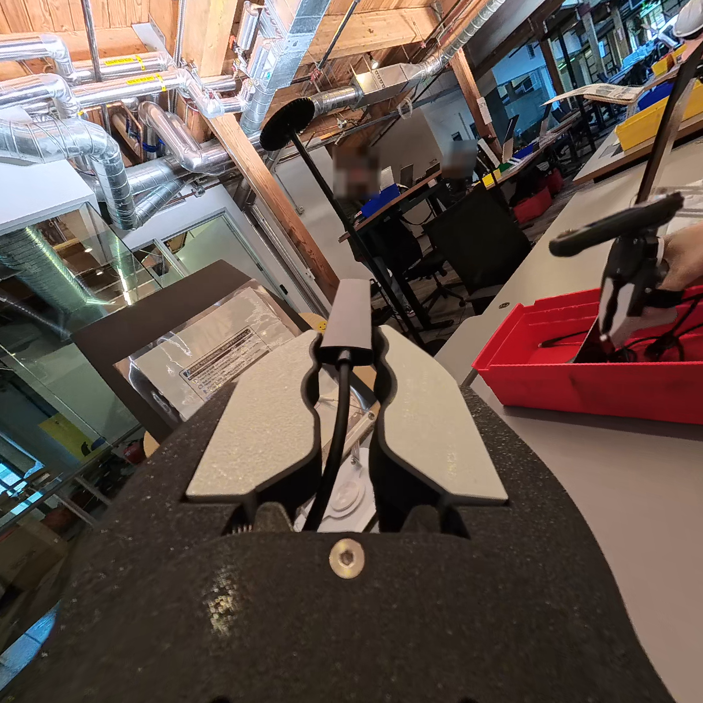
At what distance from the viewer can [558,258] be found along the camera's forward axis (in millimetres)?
1004

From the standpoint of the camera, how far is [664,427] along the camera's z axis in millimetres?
365

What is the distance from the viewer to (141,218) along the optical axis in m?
2.983

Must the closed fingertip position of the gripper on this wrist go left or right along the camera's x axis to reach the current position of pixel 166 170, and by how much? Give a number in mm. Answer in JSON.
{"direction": "left", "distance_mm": 1856}

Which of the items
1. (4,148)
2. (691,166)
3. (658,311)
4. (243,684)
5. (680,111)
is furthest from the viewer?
(4,148)

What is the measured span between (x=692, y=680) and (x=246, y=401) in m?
0.381

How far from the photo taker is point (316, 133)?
4.660 m

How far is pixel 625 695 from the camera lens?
38 mm

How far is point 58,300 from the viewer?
14.178ft

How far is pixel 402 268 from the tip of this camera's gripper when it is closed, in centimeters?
299.3

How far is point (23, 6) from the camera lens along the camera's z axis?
6.231 ft

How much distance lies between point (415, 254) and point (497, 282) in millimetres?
1851

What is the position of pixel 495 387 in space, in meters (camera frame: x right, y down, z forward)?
(0.254, 0.063, 0.521)

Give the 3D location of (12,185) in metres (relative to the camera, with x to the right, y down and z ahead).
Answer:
(-2.221, -1.087, 1.931)

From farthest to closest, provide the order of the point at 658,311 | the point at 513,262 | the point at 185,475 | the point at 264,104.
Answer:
1. the point at 264,104
2. the point at 513,262
3. the point at 658,311
4. the point at 185,475

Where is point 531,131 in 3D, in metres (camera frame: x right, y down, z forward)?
(2.966, -3.630, 4.861)

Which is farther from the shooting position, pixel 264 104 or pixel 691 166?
pixel 264 104

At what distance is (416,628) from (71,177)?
3139mm

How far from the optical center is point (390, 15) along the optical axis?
4181 mm

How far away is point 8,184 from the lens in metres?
1.924

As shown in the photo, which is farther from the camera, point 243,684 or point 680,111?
point 680,111

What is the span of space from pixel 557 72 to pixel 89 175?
6.752 metres

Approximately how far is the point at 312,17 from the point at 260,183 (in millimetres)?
1244

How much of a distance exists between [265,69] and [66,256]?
3.339 meters

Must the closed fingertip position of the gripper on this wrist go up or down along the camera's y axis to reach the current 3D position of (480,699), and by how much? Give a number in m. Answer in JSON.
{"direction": "down", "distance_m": 0.052}

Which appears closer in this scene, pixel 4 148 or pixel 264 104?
pixel 4 148

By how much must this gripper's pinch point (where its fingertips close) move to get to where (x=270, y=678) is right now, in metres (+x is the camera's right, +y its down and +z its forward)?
(-0.009, 0.050, -0.106)
